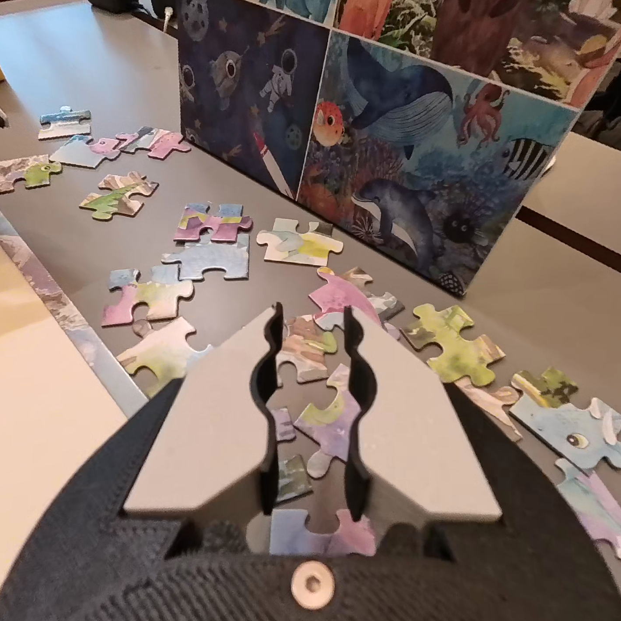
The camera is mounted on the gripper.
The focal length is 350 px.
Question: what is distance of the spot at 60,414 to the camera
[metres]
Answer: 0.183

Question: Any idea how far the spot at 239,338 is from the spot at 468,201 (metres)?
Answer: 0.172

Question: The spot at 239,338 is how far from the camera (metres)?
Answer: 0.111

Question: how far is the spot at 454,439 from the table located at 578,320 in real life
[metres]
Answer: 0.215

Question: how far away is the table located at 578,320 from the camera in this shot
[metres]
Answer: 0.231

